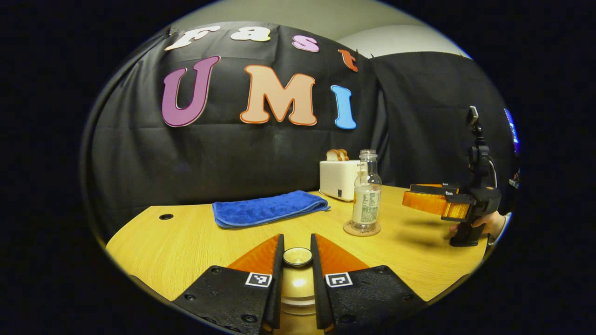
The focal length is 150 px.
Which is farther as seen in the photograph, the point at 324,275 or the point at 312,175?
the point at 312,175

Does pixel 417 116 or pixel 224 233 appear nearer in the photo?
pixel 224 233

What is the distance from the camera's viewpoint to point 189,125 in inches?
17.03

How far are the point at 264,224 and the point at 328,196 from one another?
34.0 centimetres

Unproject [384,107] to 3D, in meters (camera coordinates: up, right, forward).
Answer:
(0.468, 0.569, 0.761)

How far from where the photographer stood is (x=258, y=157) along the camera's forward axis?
56.9 centimetres

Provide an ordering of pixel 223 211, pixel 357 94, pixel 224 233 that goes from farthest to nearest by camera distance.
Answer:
pixel 357 94 → pixel 223 211 → pixel 224 233

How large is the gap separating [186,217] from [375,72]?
1.338 meters

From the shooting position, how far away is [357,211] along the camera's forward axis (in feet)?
0.916

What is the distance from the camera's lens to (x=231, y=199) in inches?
21.39

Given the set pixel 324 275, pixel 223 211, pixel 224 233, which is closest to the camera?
pixel 324 275

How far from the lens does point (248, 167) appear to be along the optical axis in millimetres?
557

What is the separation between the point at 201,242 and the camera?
229mm

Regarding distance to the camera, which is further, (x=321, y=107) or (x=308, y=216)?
(x=321, y=107)

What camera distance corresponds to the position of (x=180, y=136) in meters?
0.424

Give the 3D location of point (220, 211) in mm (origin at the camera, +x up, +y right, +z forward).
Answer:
(-133, -217, 372)

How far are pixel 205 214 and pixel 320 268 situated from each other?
1.463 feet

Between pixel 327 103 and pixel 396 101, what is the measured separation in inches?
16.94

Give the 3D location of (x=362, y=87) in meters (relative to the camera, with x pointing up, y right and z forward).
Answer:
(0.625, 0.436, 0.771)

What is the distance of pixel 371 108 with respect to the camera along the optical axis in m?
0.781

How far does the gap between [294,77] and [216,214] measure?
0.710 meters

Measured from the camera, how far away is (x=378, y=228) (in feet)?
0.879

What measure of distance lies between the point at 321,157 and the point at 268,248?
2.004ft
